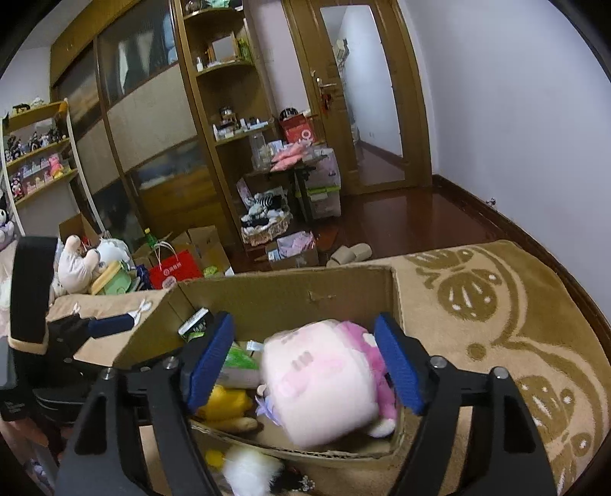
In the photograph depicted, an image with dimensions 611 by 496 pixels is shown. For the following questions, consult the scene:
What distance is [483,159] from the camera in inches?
41.03

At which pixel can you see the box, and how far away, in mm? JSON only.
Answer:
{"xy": [290, 289], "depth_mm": 218}

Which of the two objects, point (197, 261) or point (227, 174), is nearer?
point (197, 261)

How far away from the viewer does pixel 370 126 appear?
5.357ft

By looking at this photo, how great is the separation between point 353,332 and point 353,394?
0.077m

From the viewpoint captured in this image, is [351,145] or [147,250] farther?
[351,145]

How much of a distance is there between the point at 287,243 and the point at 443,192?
4.579 ft

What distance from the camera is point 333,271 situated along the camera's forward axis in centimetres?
19.7

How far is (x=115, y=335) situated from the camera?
0.353 metres

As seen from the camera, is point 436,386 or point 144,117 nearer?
point 436,386

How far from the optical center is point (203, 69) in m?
0.882

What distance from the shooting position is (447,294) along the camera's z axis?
0.266 m

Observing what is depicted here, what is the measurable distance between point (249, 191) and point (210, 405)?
143.5 cm

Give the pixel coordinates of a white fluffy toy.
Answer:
[248, 471]

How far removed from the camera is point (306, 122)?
1431 millimetres

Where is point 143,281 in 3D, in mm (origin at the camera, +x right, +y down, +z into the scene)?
(-747, 127, 898)

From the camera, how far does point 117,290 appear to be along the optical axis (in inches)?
30.05

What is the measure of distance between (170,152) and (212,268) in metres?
0.805

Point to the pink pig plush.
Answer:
[319,385]

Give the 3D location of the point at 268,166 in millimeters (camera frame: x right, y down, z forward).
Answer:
(-183, -439, 1131)
